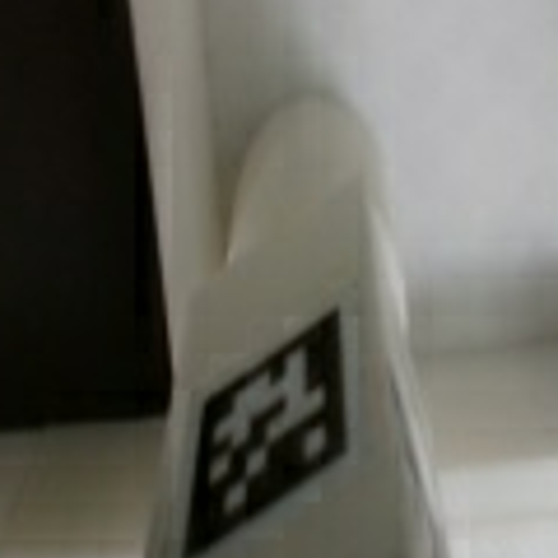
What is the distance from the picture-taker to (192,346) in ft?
0.356

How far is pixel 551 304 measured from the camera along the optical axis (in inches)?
6.06

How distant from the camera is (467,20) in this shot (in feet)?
0.462

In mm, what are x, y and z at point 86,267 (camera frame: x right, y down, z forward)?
(-41, -1, 160)

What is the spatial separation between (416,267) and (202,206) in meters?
0.046

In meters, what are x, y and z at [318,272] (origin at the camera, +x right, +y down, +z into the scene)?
(0.006, -0.001, 0.105)

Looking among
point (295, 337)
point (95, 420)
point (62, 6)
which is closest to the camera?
point (295, 337)

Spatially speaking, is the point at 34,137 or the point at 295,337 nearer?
the point at 295,337

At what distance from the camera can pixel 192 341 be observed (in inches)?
4.30

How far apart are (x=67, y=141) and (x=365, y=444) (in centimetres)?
9.4

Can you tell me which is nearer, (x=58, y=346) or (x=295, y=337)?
(x=295, y=337)

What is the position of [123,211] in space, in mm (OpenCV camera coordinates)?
(-32, -8, 156)

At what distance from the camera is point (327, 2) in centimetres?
14.1

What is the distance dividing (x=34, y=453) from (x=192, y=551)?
95mm

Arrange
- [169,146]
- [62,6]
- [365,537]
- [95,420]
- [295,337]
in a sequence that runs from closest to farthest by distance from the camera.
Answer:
[365,537]
[295,337]
[169,146]
[62,6]
[95,420]

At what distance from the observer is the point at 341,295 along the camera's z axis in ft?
0.324

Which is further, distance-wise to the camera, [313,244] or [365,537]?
[313,244]

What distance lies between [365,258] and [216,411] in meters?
0.024

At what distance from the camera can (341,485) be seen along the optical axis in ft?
0.254

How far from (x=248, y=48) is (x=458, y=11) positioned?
4.1cm

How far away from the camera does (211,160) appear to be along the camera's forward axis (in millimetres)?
149

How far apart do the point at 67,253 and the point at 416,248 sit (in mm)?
74

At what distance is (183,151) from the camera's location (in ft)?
0.428
